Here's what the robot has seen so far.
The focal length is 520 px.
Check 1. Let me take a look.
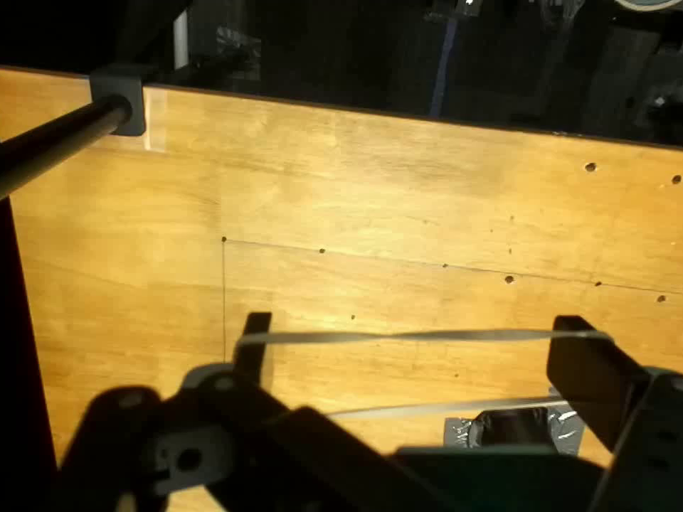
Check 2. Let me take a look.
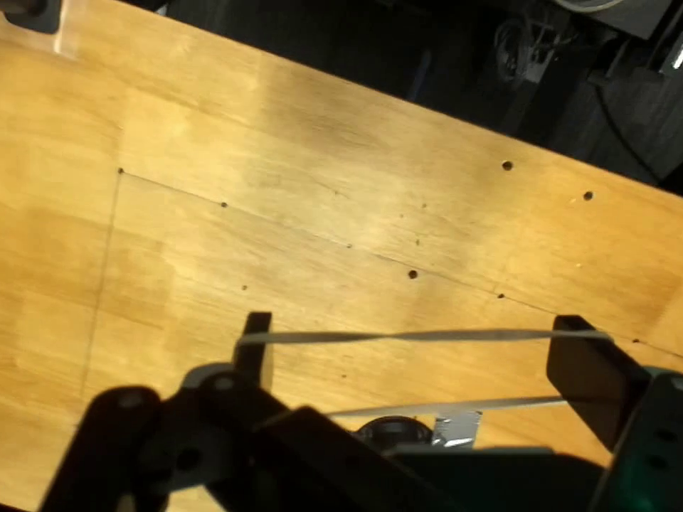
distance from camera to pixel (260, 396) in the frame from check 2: 4.3 inches.
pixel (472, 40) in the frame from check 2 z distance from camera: 47.4 inches.
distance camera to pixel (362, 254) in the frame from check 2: 20.4 inches.
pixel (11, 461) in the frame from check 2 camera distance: 23.9 inches.
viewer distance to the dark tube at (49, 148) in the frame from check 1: 13.0 inches.
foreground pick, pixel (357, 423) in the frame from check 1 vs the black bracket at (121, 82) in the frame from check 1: The black bracket at (121, 82) in the frame from check 1.
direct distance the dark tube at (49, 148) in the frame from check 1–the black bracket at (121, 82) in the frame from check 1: 6.2 inches.
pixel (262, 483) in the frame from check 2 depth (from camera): 3.7 inches.
